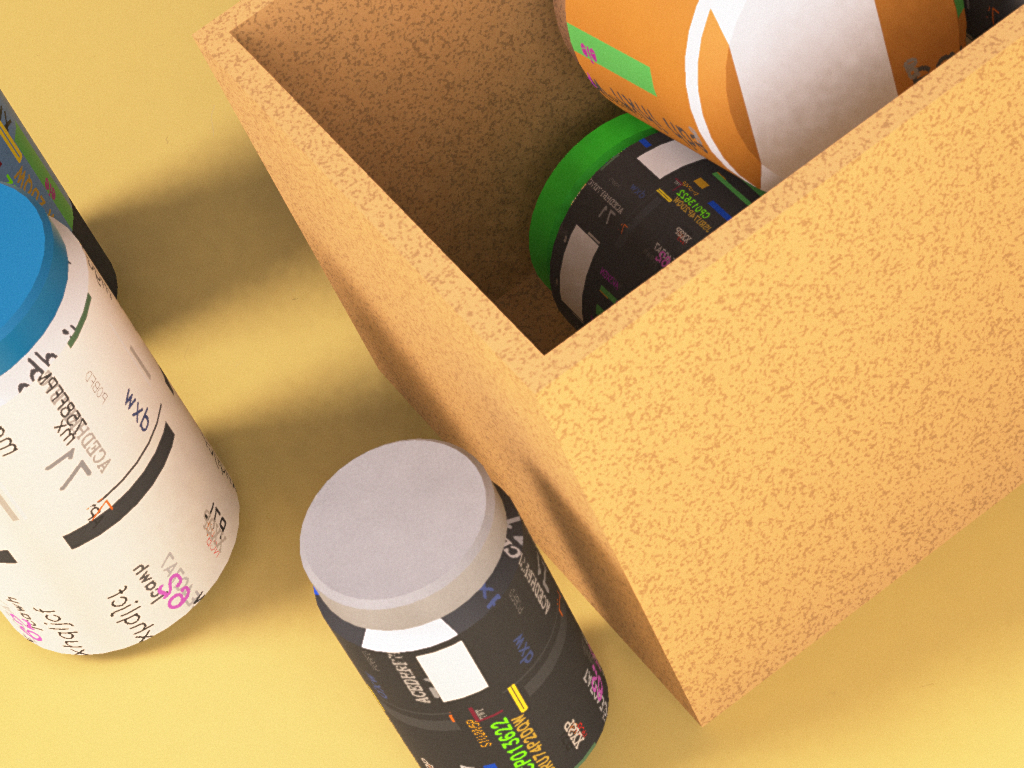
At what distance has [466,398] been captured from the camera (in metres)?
0.922

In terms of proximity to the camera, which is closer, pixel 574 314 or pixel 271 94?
pixel 271 94

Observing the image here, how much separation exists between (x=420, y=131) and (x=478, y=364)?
6.34 inches

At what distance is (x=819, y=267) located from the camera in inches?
33.07

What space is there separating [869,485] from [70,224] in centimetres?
33.4

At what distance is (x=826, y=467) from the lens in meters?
0.893

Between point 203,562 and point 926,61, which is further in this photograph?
point 203,562

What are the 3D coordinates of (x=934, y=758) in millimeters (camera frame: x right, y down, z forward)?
(124, 110, 901)

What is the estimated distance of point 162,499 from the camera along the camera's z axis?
986 mm

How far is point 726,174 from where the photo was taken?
0.961 m

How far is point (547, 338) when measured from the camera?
1.044 metres

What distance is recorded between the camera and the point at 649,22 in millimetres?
900

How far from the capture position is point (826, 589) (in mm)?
927

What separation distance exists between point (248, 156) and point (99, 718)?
0.245m

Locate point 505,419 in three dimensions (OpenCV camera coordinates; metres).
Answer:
(-0.002, 0.010, 0.881)

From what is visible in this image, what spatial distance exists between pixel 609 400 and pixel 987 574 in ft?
0.560
